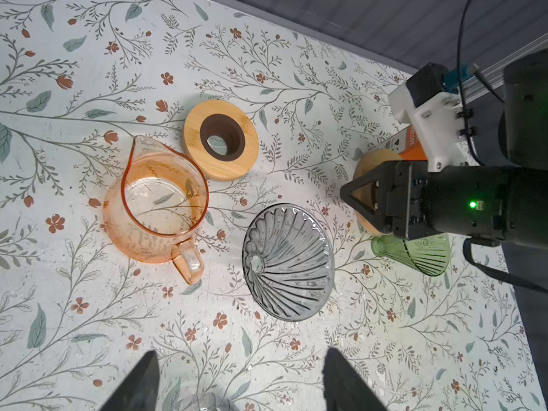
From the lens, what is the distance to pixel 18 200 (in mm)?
237

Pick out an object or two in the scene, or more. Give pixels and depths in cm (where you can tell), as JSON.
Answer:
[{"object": "grey dripper", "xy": [287, 260]}, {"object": "orange pitcher", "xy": [156, 205], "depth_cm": 30.4}]

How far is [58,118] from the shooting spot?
0.890ft

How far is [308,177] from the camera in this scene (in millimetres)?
432

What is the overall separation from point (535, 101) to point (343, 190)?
18.3cm

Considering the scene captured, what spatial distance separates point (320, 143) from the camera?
1.517ft

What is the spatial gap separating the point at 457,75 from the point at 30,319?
447 millimetres

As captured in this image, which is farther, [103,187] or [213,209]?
[213,209]

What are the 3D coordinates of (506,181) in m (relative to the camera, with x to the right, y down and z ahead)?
(0.172, -0.017, 0.231)

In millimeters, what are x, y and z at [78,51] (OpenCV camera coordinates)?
(-230, -169, 298)

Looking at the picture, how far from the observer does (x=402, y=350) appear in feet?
1.452

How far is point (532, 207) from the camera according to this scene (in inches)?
8.42

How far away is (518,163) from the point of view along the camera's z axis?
208 millimetres

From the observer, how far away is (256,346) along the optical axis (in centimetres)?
32.7

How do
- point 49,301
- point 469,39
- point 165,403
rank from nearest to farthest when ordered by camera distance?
1. point 49,301
2. point 165,403
3. point 469,39

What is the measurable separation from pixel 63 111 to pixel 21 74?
0.053 m

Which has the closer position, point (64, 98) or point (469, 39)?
point (64, 98)

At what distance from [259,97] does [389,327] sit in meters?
0.381
